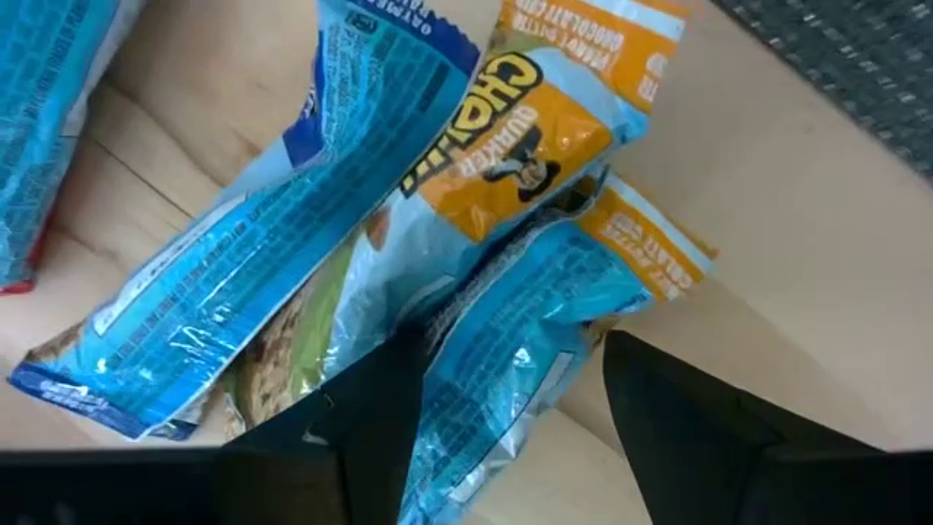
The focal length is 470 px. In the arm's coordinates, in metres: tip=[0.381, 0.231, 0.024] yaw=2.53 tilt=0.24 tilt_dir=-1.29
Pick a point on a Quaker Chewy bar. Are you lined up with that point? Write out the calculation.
Quaker Chewy bar: pixel (127, 369)
Going straight down, the gripper lands at: (514, 349)
Gap right in the image: about -0.083 m
Gap up in the image: about -0.002 m
Image right, in the arm's axes = (cos(yaw), sin(yaw)) = (cos(2.53), sin(2.53)) = (-0.819, 0.574)
Image up, in the arm's axes = (-sin(yaw), cos(yaw)) = (-0.574, -0.819)
Move = gap right * image right + gap up * image up = -0.083 * (-0.819, 0.574) + (-0.002) * (-0.574, -0.819) = (0.069, -0.046) m
Target = tip + move = (0.381, 0.231) + (0.069, -0.046) = (0.450, 0.185) m
Length of the move = sqrt(0.069^2 + (-0.046)^2) = 0.083 m
Lined up (within 0.02 m)? 0.083 >= 0.02, so no
